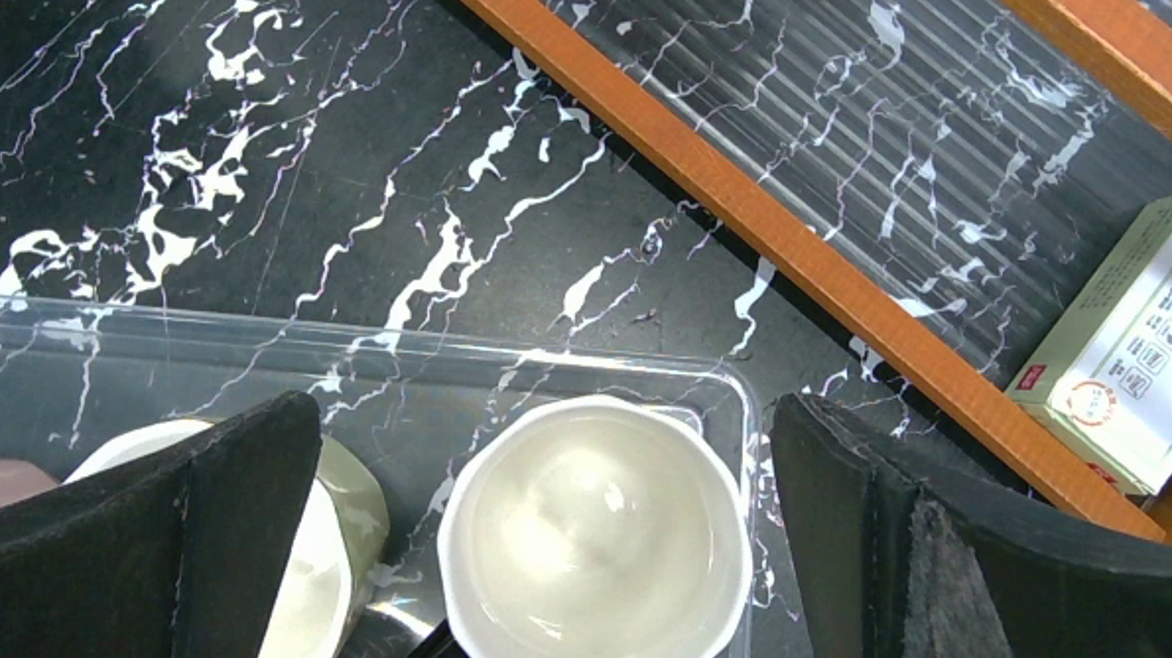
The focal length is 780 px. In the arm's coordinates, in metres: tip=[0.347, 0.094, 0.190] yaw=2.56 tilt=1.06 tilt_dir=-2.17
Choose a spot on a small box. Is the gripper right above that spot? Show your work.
Small box: at (1137, 341)
Going straight down, the gripper lands at: (542, 422)
Offset right in the picture ≈ 0.229 m
Offset up in the picture ≈ 0.033 m
Picture right, in the arm's axes = (cos(yaw), sin(yaw)) = (cos(2.56), sin(2.56)) = (-0.836, 0.549)
Picture up, in the arm's axes = (-sin(yaw), cos(yaw)) = (-0.549, -0.836)
Move = offset right · picture right + offset up · picture up = 0.229 · (-0.836, 0.549) + 0.033 · (-0.549, -0.836) = (-0.210, 0.098) m
New position = tip + move = (0.347, 0.094) + (-0.210, 0.098) = (0.137, 0.192) m
Length of the move = √((-0.210)² + 0.098²) = 0.232 m
Lined up (within 0.02 m)? 0.232 ≥ 0.02, so no
